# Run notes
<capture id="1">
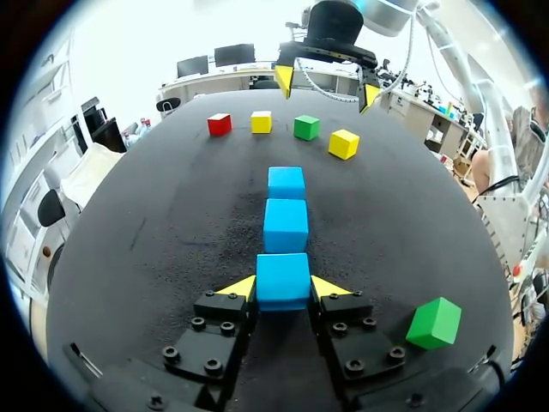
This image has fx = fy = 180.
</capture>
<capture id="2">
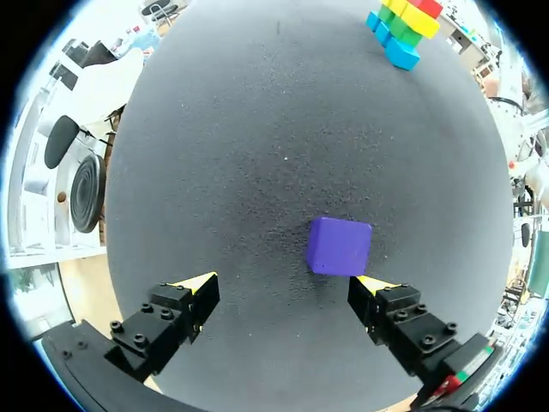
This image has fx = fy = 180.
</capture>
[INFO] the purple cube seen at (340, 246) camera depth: 94 mm.
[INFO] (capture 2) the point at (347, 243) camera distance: 94 mm.
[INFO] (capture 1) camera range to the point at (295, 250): 133 mm.
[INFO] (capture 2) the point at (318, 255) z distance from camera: 93 mm.
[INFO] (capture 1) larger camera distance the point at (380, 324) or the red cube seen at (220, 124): The red cube seen at (220, 124).
